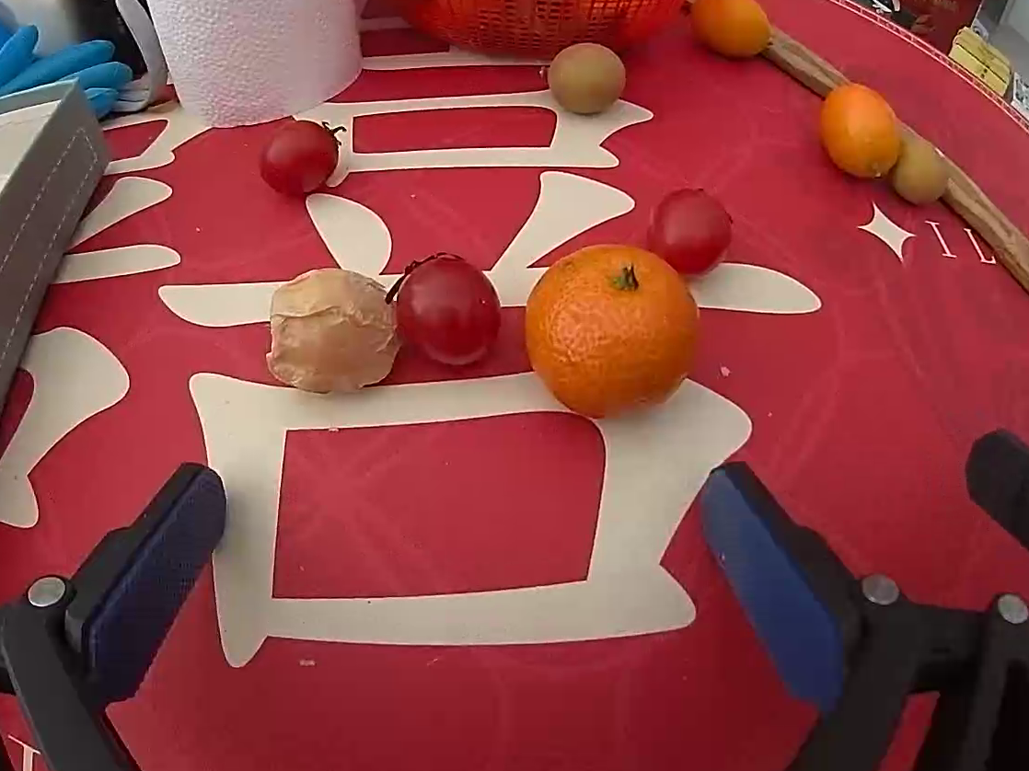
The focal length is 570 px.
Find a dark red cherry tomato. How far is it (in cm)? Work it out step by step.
Position in the image: (448, 310)
Edge pixels: (427, 257), (466, 365)
Apparent span = √((466 − 427)² + (365 − 257)²) = 115 px
Actual span ≈ 2.4 cm
Depth = focal length × actual span ÷ apparent span = 570 × 2.4 ÷ 115 = 11.9 cm
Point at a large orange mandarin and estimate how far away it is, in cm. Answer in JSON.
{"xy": [611, 330], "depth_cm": 10.2}
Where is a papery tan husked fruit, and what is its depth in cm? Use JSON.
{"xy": [333, 330], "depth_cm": 11.1}
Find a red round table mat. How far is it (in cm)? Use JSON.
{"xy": [439, 721], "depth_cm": 8.5}
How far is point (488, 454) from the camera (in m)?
0.12
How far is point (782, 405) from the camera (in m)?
0.12
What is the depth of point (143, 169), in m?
0.17
